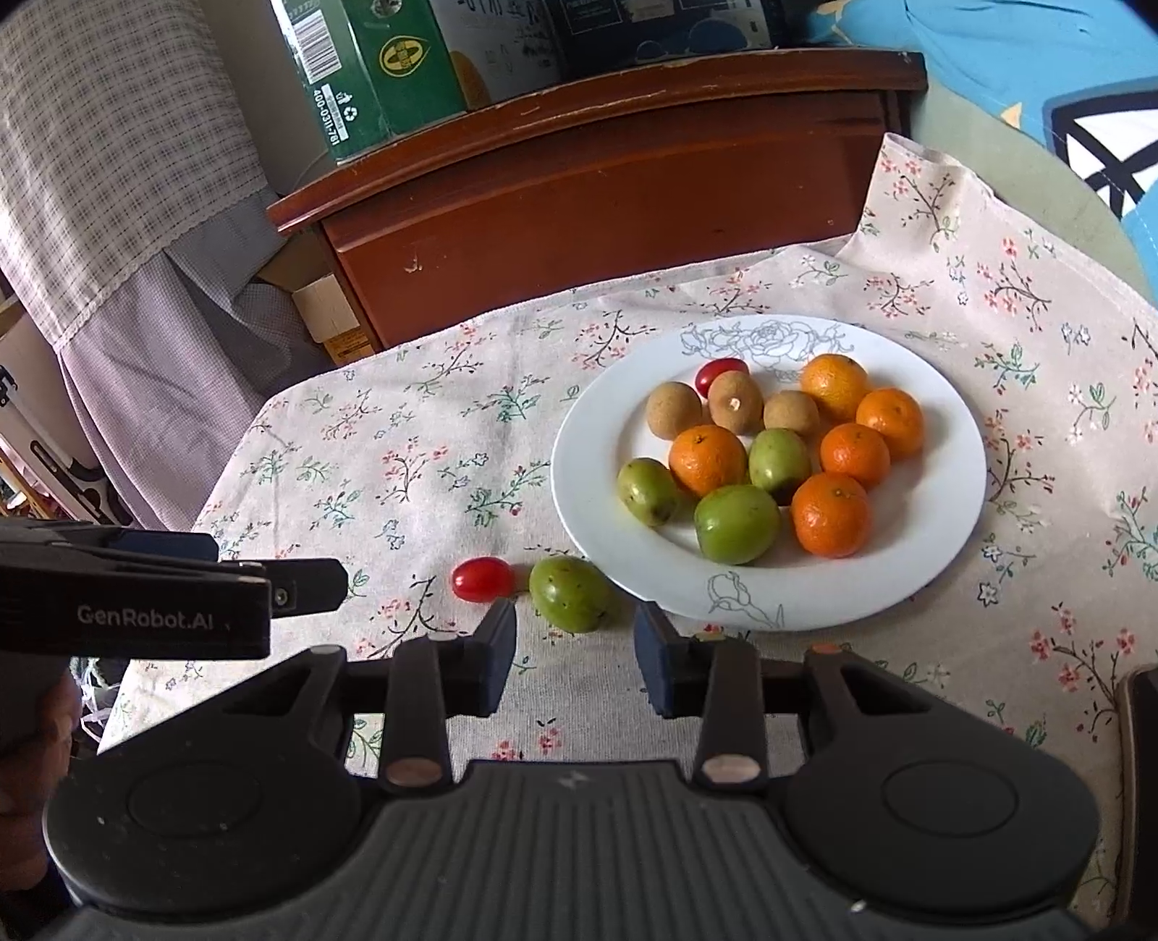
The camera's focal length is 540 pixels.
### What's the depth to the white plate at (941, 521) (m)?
About 0.174 meters.

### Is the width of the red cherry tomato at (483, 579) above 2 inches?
No

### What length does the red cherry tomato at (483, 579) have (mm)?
close to 27 millimeters

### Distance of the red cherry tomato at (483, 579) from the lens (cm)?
Close to 21.9 centimeters.

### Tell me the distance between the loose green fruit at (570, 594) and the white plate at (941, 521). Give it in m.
They're about 0.147 meters apart.

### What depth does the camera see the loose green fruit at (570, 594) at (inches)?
The depth is 7.6 inches.

